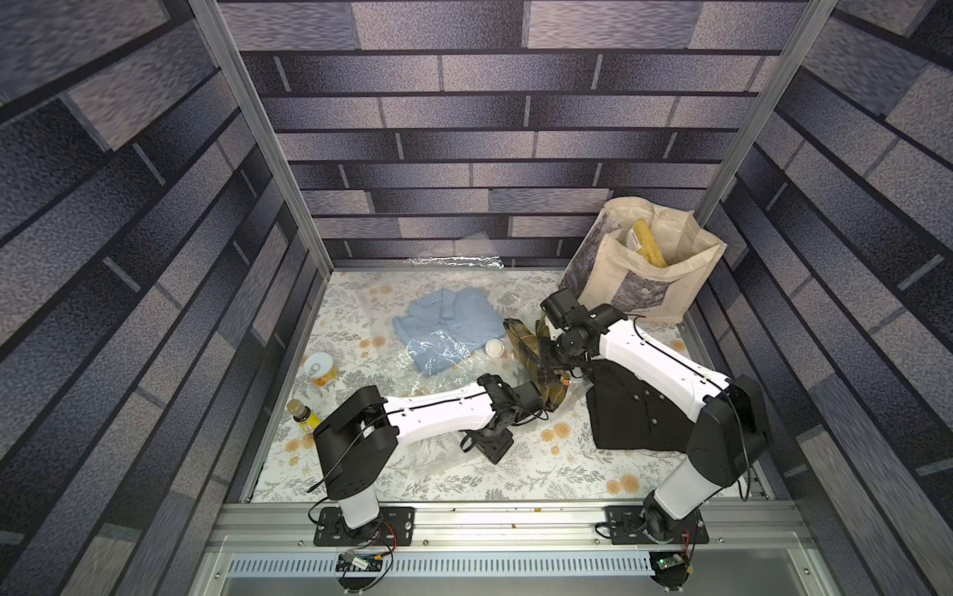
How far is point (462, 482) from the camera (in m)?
0.814
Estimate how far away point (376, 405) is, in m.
0.473
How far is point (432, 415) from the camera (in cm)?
51.4
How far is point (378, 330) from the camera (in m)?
1.086
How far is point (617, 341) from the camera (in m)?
0.569
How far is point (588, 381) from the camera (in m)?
0.929
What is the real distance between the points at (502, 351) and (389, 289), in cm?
43.1
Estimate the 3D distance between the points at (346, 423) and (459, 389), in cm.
17.3
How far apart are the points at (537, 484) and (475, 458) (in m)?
0.152
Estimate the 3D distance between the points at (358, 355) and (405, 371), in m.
0.152
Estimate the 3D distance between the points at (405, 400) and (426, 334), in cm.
52.6
